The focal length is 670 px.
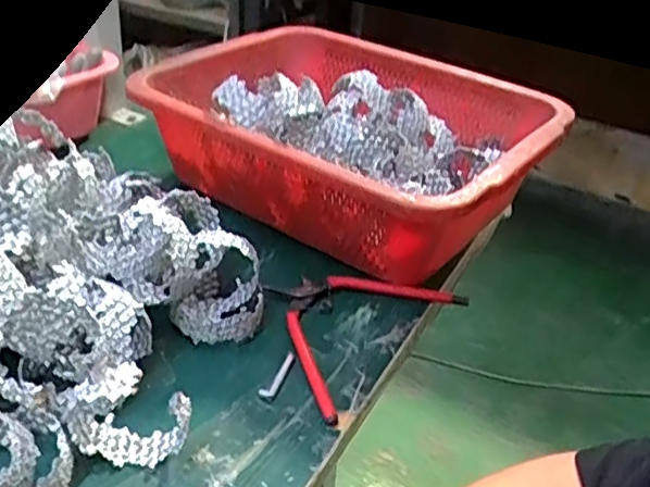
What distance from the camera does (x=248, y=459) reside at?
379mm

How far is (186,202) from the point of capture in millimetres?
485

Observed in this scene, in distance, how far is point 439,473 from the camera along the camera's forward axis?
122.2 cm

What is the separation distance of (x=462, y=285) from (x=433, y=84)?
0.980 meters

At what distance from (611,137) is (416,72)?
105.0 centimetres

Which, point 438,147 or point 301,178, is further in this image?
point 438,147

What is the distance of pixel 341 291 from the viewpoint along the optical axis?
500 mm

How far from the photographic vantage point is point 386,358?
0.449 meters

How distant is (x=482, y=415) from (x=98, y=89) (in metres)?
0.977

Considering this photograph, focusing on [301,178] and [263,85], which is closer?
[301,178]

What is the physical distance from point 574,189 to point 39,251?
1719mm

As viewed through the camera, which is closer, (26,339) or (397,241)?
(26,339)

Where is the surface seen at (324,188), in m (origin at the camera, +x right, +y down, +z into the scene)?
(0.000, -0.040, 0.482)

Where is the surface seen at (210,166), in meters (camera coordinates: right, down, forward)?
(-0.096, -0.064, 0.559)

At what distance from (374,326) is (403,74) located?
28.1 centimetres

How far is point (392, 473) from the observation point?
1194 mm

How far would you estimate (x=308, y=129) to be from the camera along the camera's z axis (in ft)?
1.757

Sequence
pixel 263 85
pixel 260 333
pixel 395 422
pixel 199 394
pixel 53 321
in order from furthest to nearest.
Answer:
pixel 395 422
pixel 263 85
pixel 260 333
pixel 199 394
pixel 53 321

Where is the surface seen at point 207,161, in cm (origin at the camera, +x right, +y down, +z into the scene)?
(-9.8, -6.8, 55.6)

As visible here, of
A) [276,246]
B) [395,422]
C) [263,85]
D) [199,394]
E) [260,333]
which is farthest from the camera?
[395,422]

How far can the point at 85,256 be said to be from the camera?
41.0 centimetres

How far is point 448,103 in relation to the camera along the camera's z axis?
2.038ft

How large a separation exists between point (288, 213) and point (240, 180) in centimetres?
4.9
